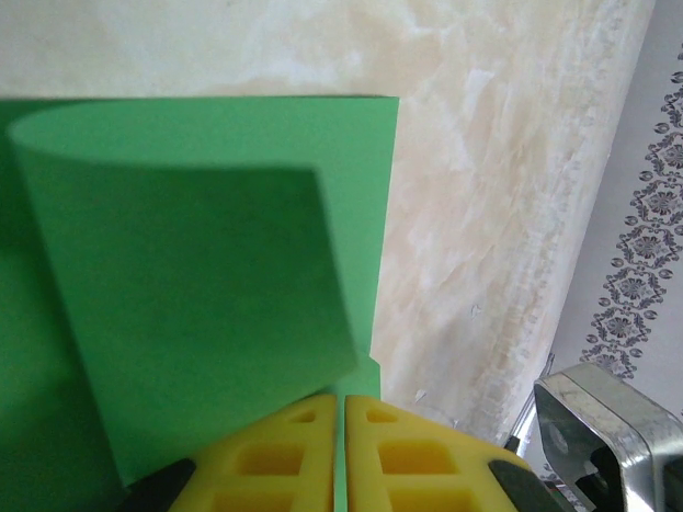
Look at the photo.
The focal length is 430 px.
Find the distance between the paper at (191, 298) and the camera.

About 0.058m.

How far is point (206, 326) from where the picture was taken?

About 0.061m.

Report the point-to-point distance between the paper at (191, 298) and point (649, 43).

About 0.663m.

